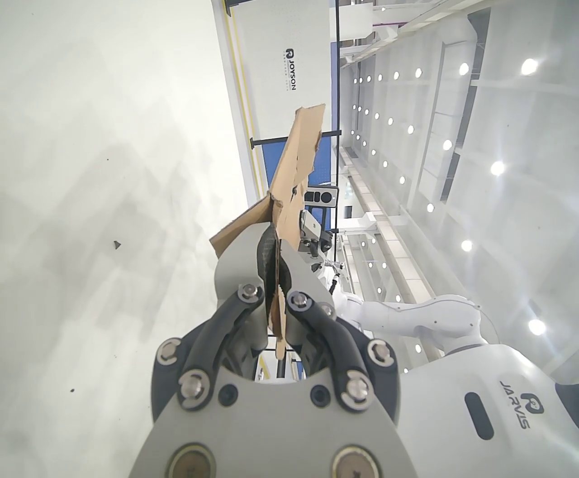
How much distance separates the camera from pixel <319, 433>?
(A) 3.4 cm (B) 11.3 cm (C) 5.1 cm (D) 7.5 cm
(C) 5.1 cm
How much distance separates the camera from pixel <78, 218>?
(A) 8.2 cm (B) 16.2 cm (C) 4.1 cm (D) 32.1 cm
(B) 16.2 cm
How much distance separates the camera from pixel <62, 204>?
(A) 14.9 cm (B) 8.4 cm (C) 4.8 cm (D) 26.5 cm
(A) 14.9 cm
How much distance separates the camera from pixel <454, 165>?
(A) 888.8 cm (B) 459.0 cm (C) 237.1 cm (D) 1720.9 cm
(B) 459.0 cm
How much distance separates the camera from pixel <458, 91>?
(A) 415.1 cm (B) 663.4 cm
(A) 415.1 cm
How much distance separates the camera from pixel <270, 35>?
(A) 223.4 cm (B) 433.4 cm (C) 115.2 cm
(A) 223.4 cm
